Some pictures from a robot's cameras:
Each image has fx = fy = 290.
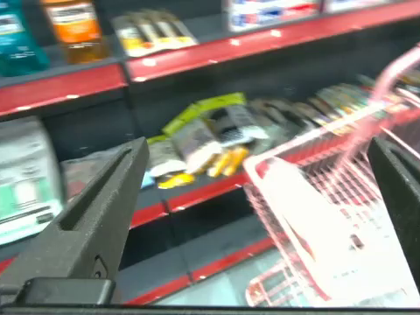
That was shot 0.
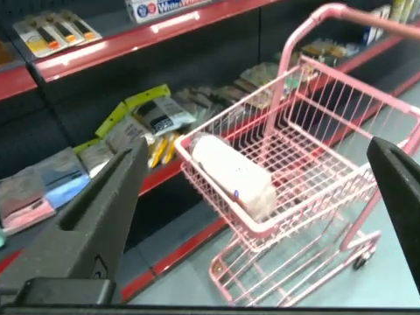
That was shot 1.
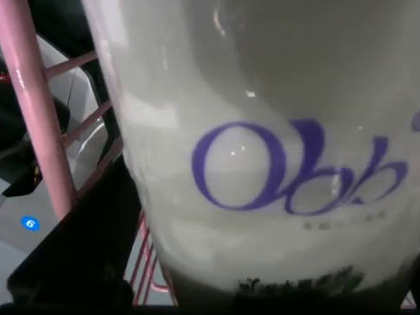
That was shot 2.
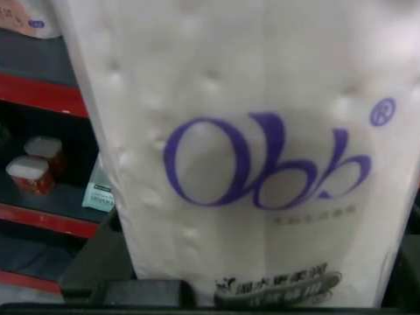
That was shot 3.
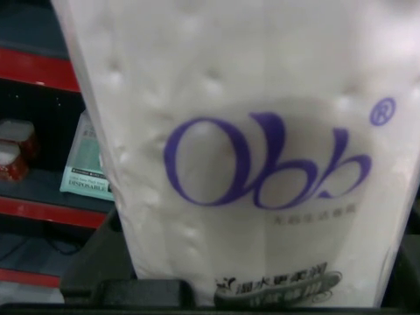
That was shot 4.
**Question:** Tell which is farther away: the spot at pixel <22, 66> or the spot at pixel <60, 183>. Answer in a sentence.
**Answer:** It would be the spot at pixel <60, 183>.

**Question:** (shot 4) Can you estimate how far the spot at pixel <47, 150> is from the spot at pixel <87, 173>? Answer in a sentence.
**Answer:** It's about 17.9 cm.

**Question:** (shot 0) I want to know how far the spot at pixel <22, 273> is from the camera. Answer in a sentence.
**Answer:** I'd say 7.2 cm.

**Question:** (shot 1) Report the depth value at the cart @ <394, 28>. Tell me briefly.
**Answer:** Depth: 63.6 cm.

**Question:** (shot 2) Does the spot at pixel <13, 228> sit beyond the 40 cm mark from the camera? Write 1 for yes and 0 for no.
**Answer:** 1

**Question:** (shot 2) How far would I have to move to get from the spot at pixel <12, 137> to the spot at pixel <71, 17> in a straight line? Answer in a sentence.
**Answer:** I get 35.2 cm.

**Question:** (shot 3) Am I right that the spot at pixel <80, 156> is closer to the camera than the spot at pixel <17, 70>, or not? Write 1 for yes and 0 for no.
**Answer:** 0

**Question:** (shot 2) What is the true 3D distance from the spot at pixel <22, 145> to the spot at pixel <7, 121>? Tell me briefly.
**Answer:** 6.6 cm

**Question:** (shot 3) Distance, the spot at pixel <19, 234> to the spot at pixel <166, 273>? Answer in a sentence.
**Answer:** They're about 130.1 cm apart.

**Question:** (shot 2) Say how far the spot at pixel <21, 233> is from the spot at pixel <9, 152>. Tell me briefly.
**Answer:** About 24.4 cm, straight-line.

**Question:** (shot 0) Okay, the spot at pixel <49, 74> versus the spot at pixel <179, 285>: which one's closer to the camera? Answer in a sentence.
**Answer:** The spot at pixel <49, 74> is closer to the camera.

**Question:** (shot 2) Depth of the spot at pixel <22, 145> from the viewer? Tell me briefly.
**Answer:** Somewhere near 76.8 cm.

